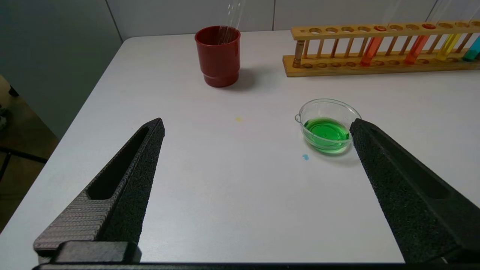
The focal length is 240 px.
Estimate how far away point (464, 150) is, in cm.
34.9
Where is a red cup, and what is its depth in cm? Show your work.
Pixel: (219, 56)
Edges: (217, 26), (217, 87)
Apparent size = 87 - 26 = 61 px
Real size ≈ 11.6 cm
Depth = focal length × real size / apparent size = 240 × 11.6 / 61 = 45.6 cm
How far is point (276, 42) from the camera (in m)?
0.584
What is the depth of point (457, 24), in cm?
43.5
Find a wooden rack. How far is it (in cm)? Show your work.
Pixel: (329, 64)
Edges: (380, 24), (382, 73)
Apparent size = √((382 - 380)² + (73 - 24)²) = 49 px
Real size ≈ 9.7 cm
Depth = focal length × real size / apparent size = 240 × 9.7 / 49 = 47.5 cm
